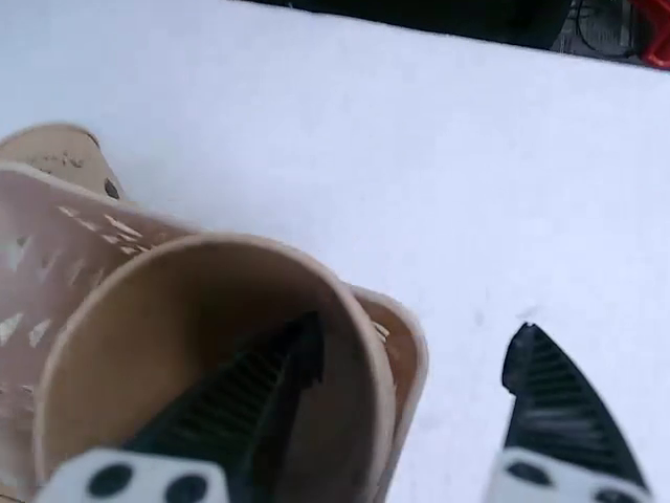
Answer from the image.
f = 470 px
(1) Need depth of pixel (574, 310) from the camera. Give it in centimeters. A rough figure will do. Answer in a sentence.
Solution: Pixel (574, 310) sits 28 centimeters from the camera.
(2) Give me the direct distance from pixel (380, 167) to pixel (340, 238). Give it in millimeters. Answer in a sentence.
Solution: Measured in 3D, the distance from pixel (380, 167) to pixel (340, 238) is 55 millimeters.
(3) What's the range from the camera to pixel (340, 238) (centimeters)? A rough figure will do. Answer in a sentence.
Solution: In this image, the depth of pixel (340, 238) is roughly 29 centimeters.
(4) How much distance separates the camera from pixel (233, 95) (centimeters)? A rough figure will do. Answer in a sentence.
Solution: Measured from the camera, pixel (233, 95) is 33 centimeters away.
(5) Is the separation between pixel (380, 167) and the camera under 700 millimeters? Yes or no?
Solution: yes
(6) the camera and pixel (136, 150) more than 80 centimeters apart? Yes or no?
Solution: no
